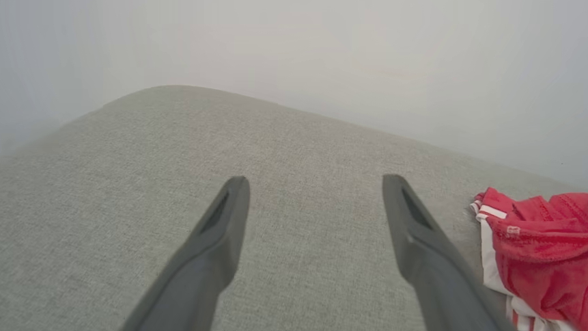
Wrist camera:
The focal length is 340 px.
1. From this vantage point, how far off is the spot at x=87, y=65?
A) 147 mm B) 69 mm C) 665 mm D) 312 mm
C
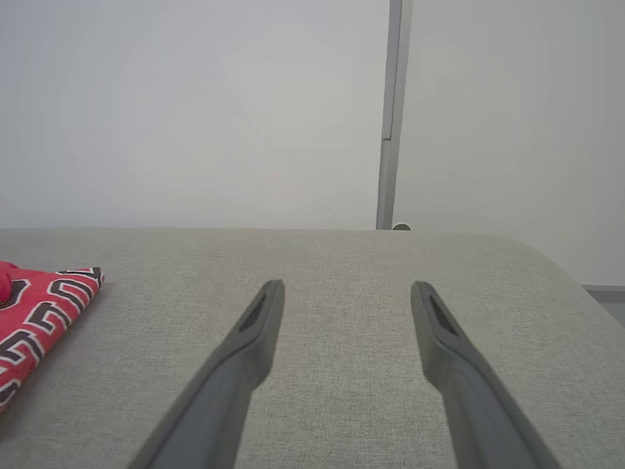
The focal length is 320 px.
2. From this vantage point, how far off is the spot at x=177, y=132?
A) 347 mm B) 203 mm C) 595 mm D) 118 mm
C
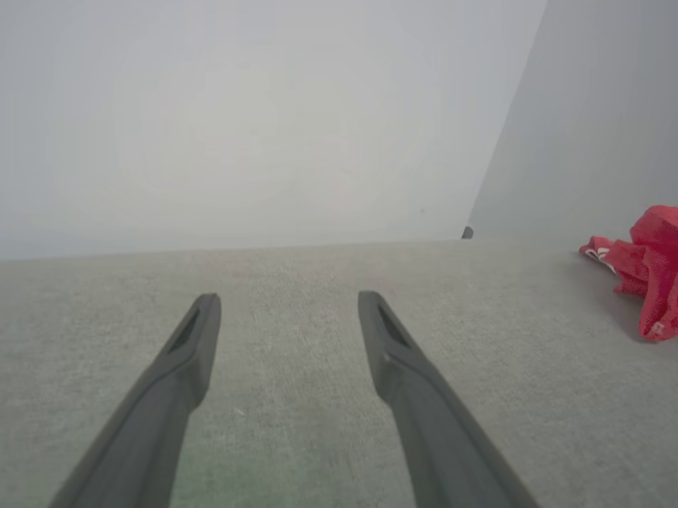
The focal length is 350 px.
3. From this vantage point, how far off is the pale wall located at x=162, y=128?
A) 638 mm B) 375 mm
B
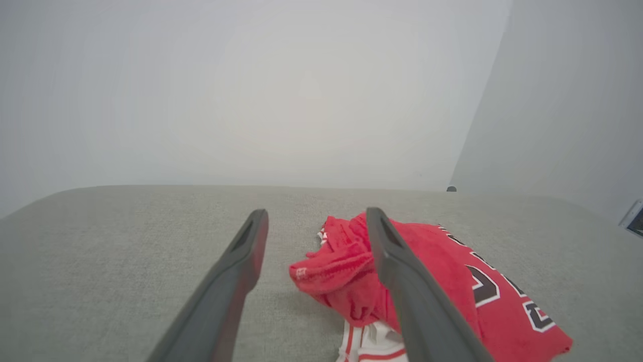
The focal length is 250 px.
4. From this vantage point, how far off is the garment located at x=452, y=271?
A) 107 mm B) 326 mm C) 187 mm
C
